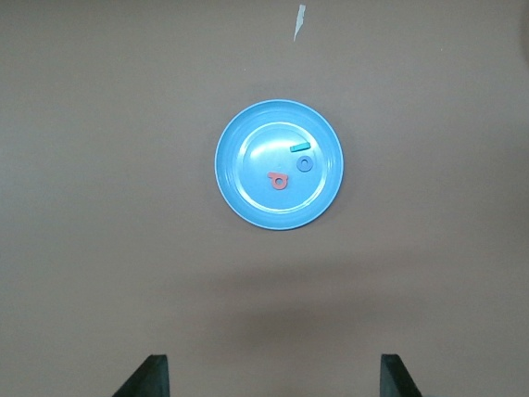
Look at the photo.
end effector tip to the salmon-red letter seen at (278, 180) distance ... 0.43m
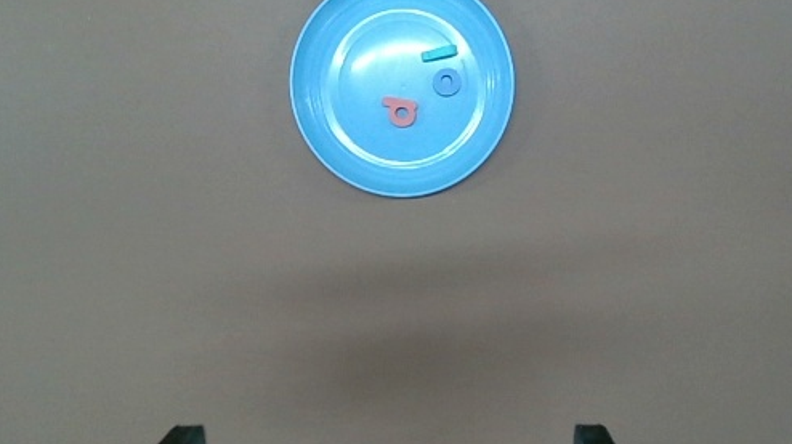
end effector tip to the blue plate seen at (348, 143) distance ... 0.43m
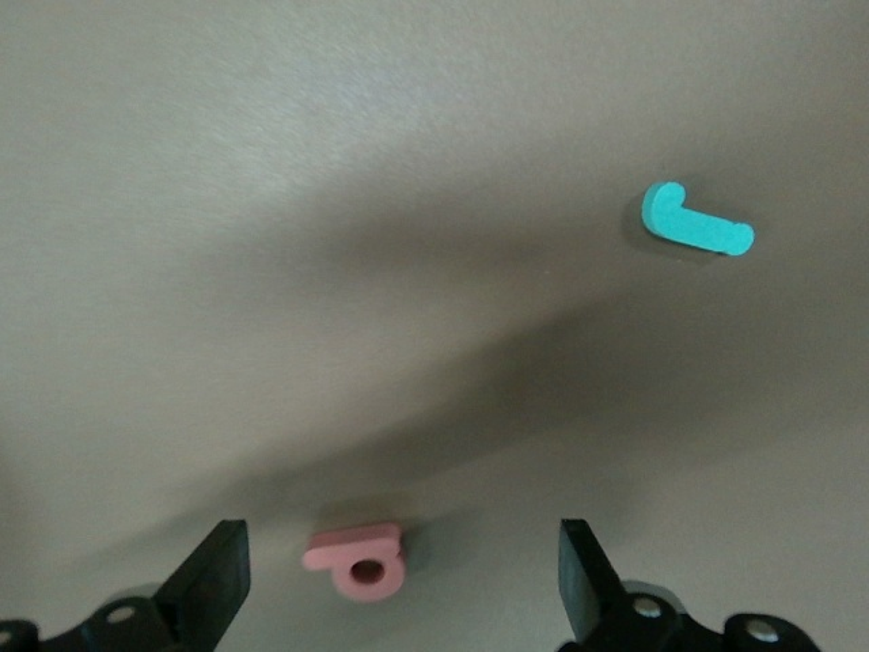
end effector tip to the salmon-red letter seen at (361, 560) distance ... 0.03m
